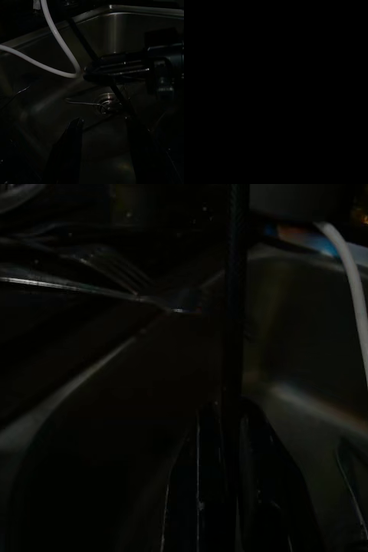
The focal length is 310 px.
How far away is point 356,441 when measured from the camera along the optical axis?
37.3 cm

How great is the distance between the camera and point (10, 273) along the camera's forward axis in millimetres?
175

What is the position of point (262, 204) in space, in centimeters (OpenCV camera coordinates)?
(7.7, -16.0, 29.6)

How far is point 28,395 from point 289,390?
1.056ft

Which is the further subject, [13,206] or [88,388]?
[13,206]

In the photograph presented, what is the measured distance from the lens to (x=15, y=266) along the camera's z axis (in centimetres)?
18.1

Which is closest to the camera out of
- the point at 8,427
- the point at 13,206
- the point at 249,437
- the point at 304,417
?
the point at 249,437

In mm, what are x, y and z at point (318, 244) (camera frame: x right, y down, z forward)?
(140, -129, 312)

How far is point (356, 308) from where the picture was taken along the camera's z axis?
0.290m

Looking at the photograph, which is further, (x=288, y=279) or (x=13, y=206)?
(x=288, y=279)

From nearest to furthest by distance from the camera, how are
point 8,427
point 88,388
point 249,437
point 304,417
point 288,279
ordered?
point 249,437 → point 8,427 → point 88,388 → point 288,279 → point 304,417

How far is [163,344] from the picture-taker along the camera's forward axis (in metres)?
0.228

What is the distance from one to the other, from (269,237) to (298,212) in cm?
4.2

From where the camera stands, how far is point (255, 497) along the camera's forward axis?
0.212 ft

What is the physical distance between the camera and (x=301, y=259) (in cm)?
31.0

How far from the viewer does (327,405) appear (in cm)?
38.3

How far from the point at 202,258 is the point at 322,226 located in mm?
140

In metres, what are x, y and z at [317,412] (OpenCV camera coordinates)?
(0.170, 0.056, 0.388)

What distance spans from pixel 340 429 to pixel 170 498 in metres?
0.376

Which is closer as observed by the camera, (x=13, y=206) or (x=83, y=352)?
(x=83, y=352)

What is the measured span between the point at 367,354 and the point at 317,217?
0.143 meters

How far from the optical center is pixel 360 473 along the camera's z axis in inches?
13.82

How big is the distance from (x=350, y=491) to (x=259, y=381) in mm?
159
